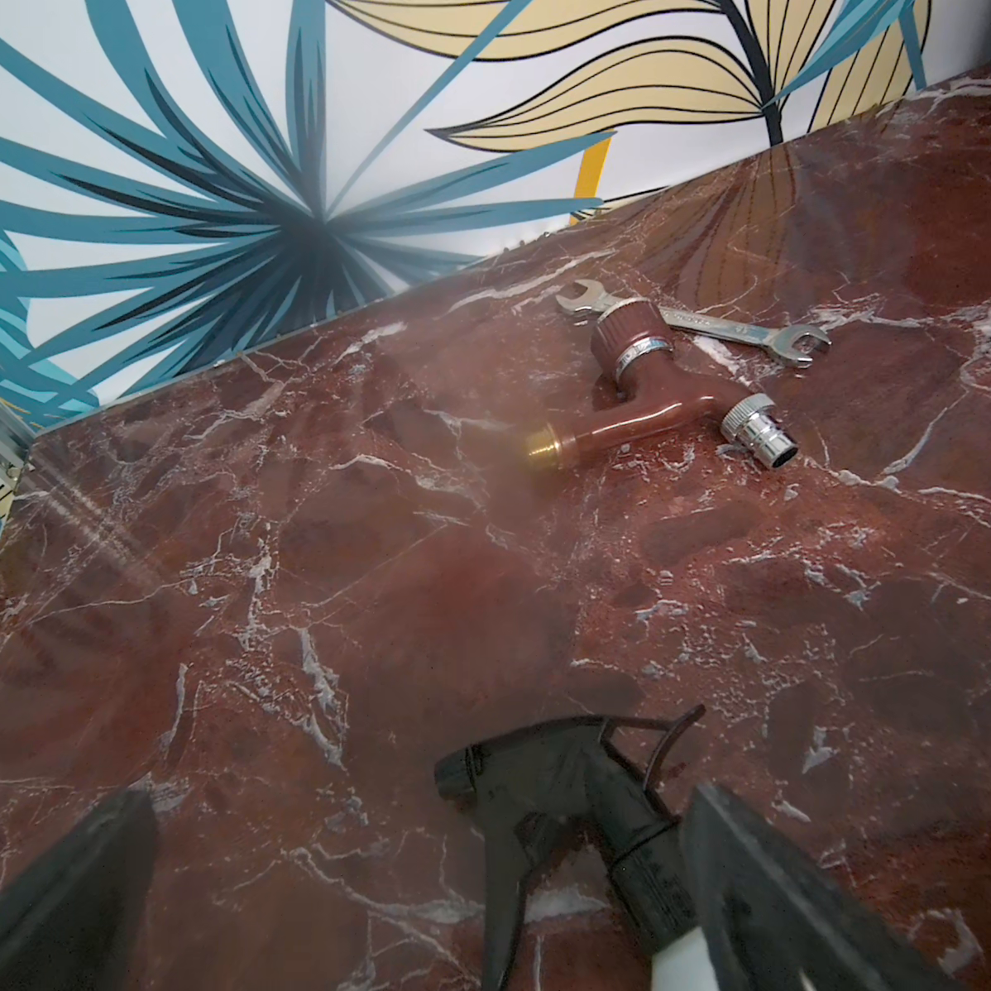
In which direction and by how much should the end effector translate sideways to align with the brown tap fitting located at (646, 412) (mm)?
111 millimeters right or so.
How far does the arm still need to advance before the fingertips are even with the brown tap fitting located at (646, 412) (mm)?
Close to 192 millimeters.
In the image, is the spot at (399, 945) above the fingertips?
No.
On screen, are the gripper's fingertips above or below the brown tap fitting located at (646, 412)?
The gripper's fingertips appear below the brown tap fitting located at (646, 412) in the photo.
